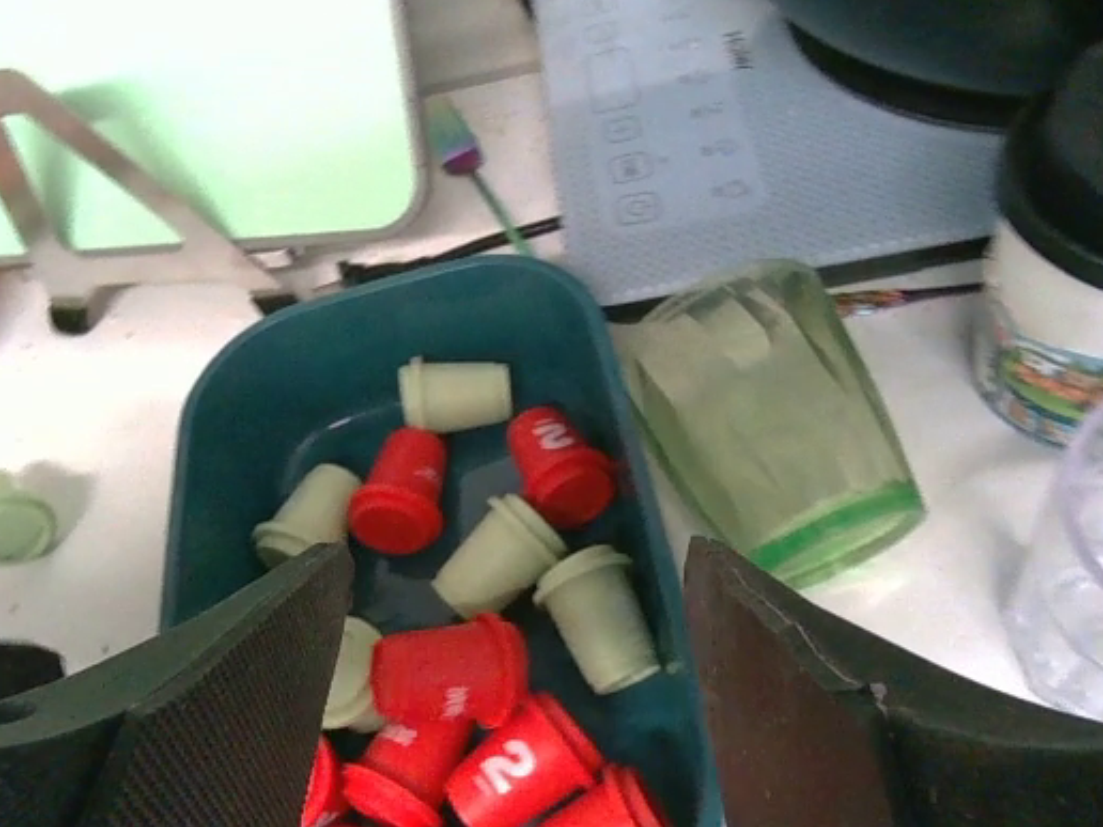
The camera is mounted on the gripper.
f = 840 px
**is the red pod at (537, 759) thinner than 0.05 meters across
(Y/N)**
Y.

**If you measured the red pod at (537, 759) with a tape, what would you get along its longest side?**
Approx. 0.045 meters.

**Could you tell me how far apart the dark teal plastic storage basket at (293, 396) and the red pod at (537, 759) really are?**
Approx. 0.185 meters.

